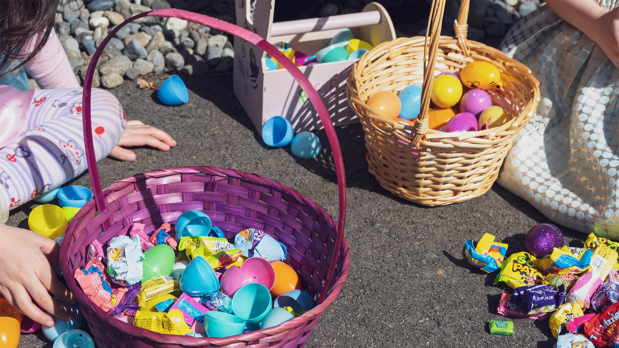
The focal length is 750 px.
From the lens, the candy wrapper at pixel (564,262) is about eighty-eight centimetres away.
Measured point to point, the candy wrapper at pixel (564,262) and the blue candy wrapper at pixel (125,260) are fifty centimetres apart.
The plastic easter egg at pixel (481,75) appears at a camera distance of one hundred four centimetres.
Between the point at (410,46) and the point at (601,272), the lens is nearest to the point at (601,272).
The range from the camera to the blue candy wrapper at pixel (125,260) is eighty centimetres.
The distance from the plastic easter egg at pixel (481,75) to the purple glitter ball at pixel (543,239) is twenty-six centimetres.
